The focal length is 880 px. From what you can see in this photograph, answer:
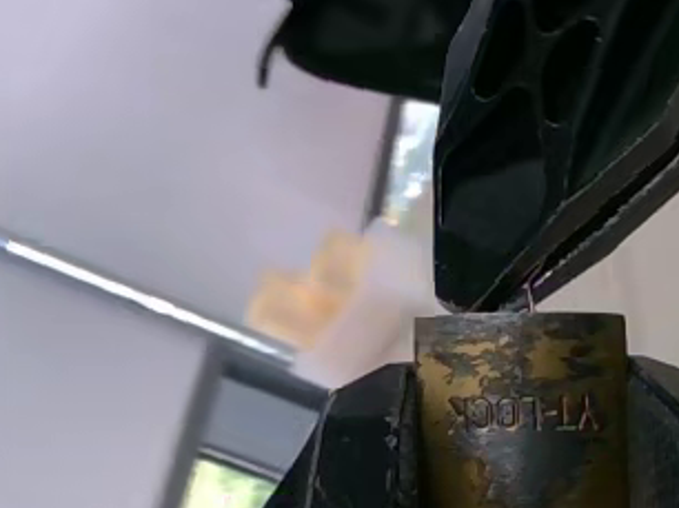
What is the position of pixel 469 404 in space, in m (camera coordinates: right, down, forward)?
(0.015, 0.017, 0.096)

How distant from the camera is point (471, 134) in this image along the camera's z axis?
10.7 centimetres

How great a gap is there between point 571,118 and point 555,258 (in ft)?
0.066

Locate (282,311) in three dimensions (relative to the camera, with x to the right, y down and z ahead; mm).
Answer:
(-46, 49, 743)

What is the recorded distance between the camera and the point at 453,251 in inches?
4.41

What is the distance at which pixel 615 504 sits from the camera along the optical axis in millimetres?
91

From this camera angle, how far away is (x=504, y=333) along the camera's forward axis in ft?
0.316

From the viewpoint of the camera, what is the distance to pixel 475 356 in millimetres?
96

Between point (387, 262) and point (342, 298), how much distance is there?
0.064 m

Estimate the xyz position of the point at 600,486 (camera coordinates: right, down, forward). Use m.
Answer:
(0.028, 0.025, 0.092)

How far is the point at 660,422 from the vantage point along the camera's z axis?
8.0cm

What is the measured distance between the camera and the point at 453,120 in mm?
109

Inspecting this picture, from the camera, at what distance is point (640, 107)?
0.091 metres

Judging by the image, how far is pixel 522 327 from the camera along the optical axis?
96mm

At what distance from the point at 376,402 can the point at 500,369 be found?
0.017m
